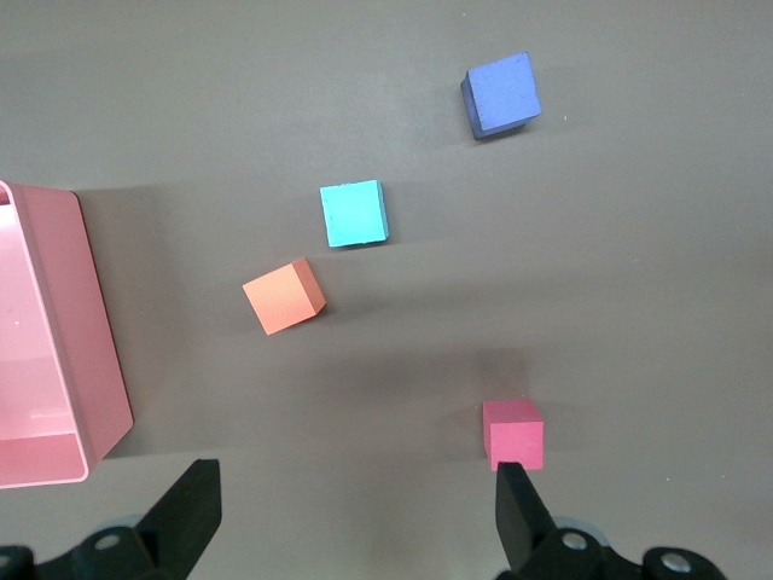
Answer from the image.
Width-wise, the block seen at (x=285, y=296) comes in at 7.5 cm.
From the lens, the block seen at (x=285, y=296) is about 48.9 cm away.
